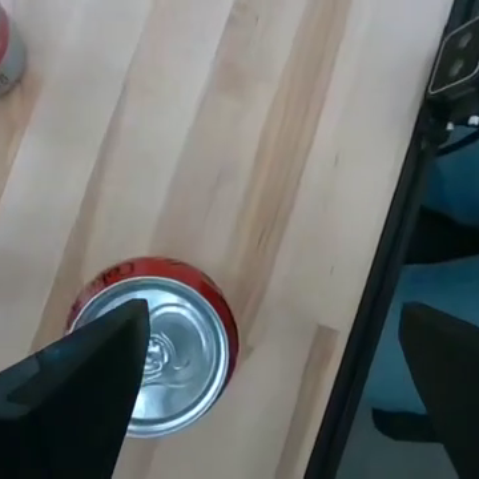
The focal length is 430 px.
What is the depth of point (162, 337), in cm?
14.7
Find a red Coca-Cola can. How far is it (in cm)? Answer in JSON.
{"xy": [193, 350], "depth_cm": 14.9}
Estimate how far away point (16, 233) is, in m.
0.251
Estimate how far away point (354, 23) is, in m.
0.286
